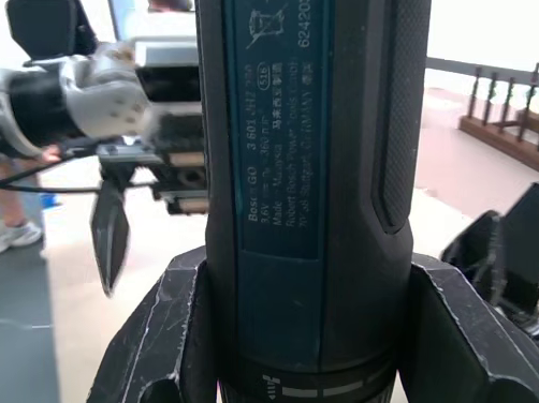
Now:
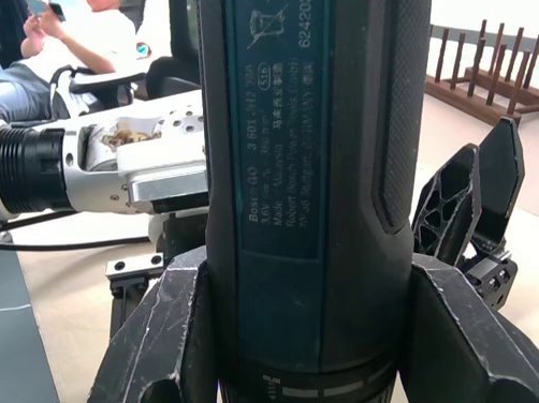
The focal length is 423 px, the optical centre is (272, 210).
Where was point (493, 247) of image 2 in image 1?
[526, 318]
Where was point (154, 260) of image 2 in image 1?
hidden
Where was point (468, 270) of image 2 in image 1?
hidden
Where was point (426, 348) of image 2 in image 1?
on the gripper
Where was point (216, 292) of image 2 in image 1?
on the gripper
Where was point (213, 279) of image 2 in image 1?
on the gripper
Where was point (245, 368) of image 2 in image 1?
on the gripper
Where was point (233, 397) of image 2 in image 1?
on the gripper
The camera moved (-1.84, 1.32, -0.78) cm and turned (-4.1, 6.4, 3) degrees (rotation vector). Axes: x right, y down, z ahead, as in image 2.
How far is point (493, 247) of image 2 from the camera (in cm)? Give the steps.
Same point in image 1: (526, 318)
Lens distortion: small
Corrected for the turn = (526, 318) rotated by (4.1, -6.4, -3) degrees = (467, 270)
Disparity in x = 467 - 493 = -26 px
Pixels from centre = 467 - 272 = 195 px
Depth = (focal length * move right - pixels from centre * move ahead) / disparity = (423 * (-1.84) - 195 * (-0.78)) / (-26) = (-778.32 - (-152.1)) / (-26) = -626.22 / (-26) = 24.1 cm
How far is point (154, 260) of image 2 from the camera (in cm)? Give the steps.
Same point in image 1: hidden, so can't triangulate
Depth ≈ 21.5 cm
